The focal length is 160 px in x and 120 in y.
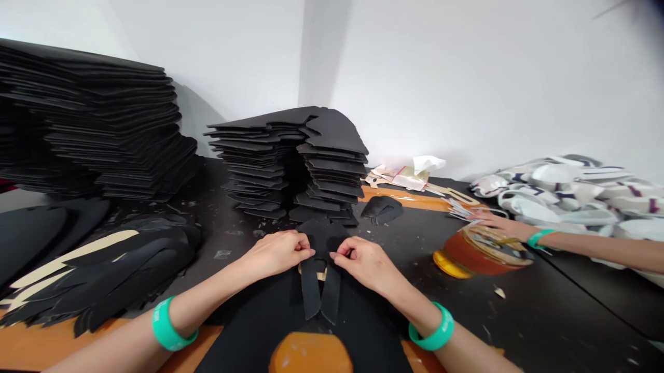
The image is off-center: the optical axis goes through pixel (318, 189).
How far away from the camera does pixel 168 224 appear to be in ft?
0.982

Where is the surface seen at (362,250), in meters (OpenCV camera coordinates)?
(0.069, 0.128, 0.258)

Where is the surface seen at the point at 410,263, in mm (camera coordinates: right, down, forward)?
(184, 194, 326)

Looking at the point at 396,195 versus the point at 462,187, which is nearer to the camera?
the point at 396,195

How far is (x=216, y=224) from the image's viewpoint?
0.353 m

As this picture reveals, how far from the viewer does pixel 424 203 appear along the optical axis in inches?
20.57

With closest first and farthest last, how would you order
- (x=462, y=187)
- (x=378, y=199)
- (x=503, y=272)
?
(x=503, y=272), (x=378, y=199), (x=462, y=187)

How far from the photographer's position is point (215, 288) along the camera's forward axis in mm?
183

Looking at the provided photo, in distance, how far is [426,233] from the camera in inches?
15.84

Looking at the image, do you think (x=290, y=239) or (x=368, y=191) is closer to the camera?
(x=290, y=239)

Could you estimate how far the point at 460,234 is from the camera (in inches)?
11.05

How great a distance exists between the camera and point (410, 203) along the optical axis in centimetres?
51.3

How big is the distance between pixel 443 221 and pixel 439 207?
7.7 centimetres

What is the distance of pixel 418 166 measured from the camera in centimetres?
54.2

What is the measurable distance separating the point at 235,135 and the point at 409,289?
37.8cm

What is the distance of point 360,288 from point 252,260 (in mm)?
189

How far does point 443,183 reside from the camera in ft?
2.222

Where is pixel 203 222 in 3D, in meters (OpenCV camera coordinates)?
(-0.248, 0.093, 0.352)

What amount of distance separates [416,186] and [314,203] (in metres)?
0.416

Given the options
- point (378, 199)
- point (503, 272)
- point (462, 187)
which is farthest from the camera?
point (462, 187)

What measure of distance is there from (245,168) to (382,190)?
1.435 ft

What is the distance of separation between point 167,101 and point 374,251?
2.079 feet

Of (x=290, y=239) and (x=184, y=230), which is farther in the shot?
(x=184, y=230)
